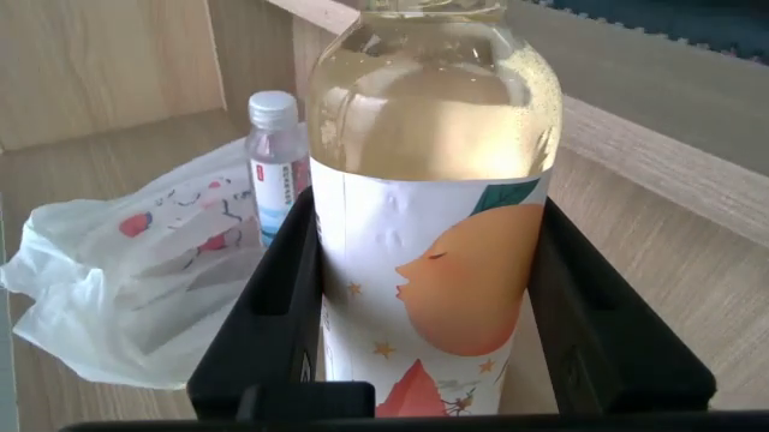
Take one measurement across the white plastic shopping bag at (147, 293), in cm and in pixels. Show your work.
Real size: about 16.4 cm
Endpoints: (115, 199), (179, 387)
Apparent size = sqrt((179 - 115)^2 + (387 - 199)^2) = 199 px
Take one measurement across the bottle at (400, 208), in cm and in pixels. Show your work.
Real size: about 5.4 cm
Endpoints: (316, 208), (542, 208)
Apparent size = 542 - 316 = 226 px
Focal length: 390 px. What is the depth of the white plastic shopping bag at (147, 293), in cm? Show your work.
Depth = focal length * real size / apparent size = 390 * 16.4 / 199 = 32.1 cm
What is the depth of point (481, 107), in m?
0.078
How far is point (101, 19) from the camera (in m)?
0.553
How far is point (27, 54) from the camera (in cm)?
52.5
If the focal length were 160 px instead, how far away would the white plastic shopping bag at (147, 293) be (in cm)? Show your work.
Depth = focal length * real size / apparent size = 160 * 16.4 / 199 = 13.2 cm
